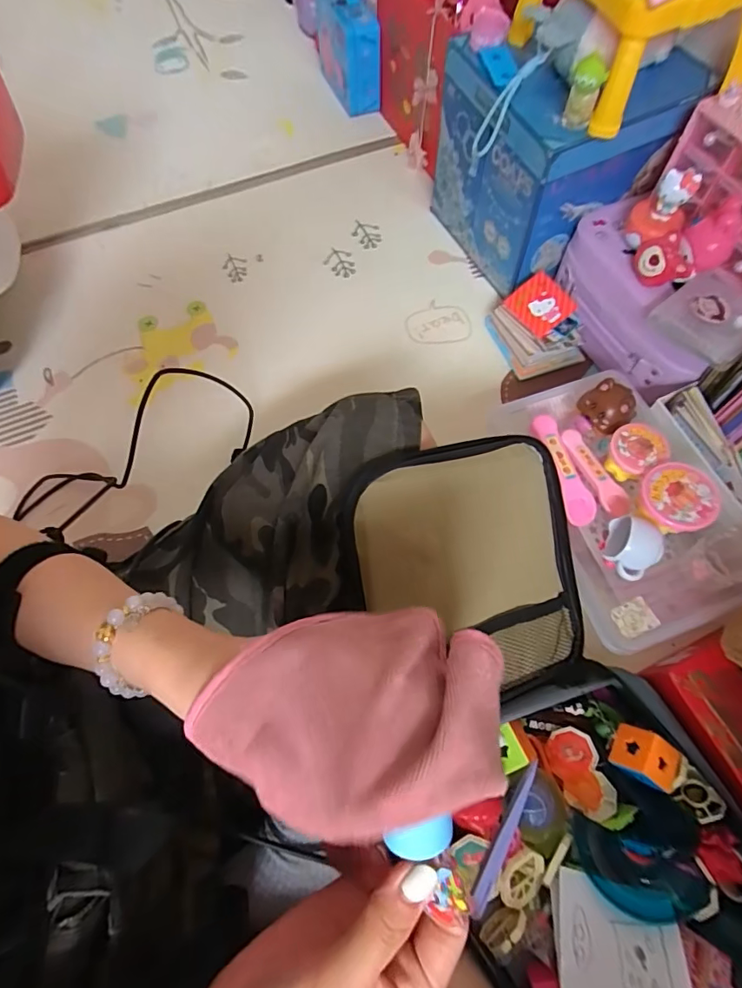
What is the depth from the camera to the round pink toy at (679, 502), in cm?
45.8
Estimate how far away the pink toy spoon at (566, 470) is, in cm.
49.8
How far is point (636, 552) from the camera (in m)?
0.433
